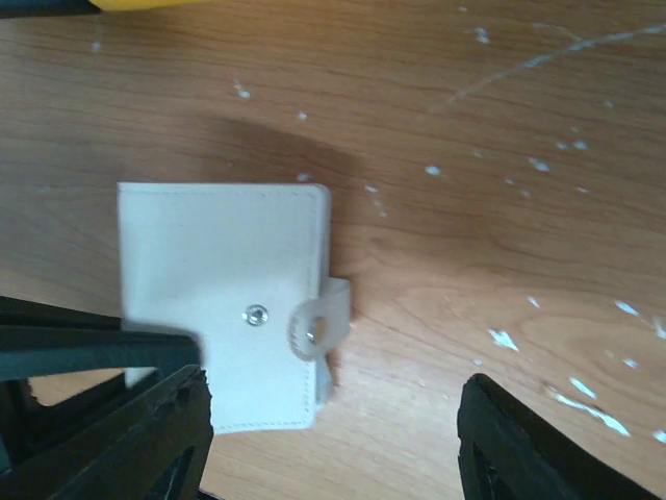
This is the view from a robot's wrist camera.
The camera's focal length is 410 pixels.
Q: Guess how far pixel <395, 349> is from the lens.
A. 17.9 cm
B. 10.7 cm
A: A. 17.9 cm
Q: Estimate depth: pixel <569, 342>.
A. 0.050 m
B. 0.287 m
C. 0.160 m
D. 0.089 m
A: C. 0.160 m
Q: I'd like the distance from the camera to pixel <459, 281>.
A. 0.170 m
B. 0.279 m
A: A. 0.170 m
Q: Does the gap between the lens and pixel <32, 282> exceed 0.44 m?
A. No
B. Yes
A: A. No
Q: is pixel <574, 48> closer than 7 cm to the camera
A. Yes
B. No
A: B. No
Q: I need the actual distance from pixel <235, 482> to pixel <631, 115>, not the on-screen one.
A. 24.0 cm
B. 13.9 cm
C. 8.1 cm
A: A. 24.0 cm
